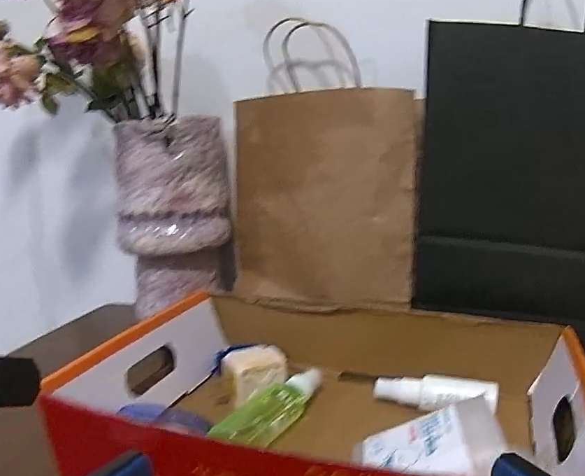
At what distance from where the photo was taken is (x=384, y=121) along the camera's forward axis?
51.1cm

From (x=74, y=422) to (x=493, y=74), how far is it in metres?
0.420

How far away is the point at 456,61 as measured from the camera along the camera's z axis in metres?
0.429

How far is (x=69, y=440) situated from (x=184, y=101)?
47.3cm

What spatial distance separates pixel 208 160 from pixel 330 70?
17.2 cm

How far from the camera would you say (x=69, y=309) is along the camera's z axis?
30.79 inches

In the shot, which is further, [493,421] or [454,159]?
[454,159]

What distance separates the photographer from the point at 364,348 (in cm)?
44.4

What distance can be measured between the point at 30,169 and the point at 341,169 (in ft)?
1.744

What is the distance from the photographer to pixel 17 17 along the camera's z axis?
72.8 cm

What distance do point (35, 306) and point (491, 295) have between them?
0.725 metres

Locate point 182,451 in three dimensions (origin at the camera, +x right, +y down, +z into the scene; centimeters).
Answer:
(-5.8, 10.7, 24.5)

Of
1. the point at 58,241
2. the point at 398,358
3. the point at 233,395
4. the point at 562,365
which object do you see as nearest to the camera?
the point at 562,365

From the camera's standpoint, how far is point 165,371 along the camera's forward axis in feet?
1.346

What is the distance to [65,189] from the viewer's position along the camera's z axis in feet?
2.444

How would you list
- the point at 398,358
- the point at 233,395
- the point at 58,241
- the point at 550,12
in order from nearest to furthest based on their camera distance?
the point at 233,395 → the point at 398,358 → the point at 550,12 → the point at 58,241

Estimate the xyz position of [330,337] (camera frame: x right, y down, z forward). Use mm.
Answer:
(33, 88, 455)

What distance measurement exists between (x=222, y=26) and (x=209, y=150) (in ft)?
0.594

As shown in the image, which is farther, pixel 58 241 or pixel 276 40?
pixel 58 241

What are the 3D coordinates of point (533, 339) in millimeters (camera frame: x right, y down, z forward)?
(198, 78, 388)

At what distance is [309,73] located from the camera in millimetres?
587

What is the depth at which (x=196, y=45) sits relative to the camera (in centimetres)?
62.9
